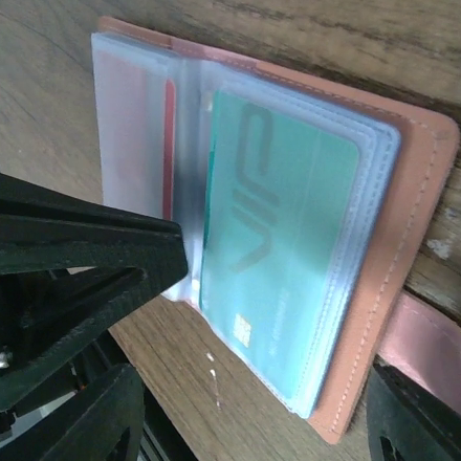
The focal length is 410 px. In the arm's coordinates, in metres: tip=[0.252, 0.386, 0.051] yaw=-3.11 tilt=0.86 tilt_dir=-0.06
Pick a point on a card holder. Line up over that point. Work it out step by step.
Card holder: at (366, 141)
Where the gripper would land: (329, 343)
Gap right in the image ≈ 0.006 m
Gap up in the image ≈ 0.055 m
Image right, in the arm's axes = (cos(yaw), sin(yaw)) = (cos(-3.11), sin(-3.11)) = (-1.000, -0.032)
Image up, in the arm's axes = (-sin(yaw), cos(yaw)) = (0.032, -1.000)
Move = gap right × image right + gap up × image up = 0.006 × (-1.000, -0.032) + 0.055 × (0.032, -1.000) = (-0.004, -0.055) m
New position = tip + move = (0.252, 0.386) + (-0.004, -0.055) = (0.248, 0.331) m
Length of the move = √((-0.004)² + (-0.055)²) = 0.055 m
Lined up already (within 0.02 m)? 0.055 ≥ 0.02, so no
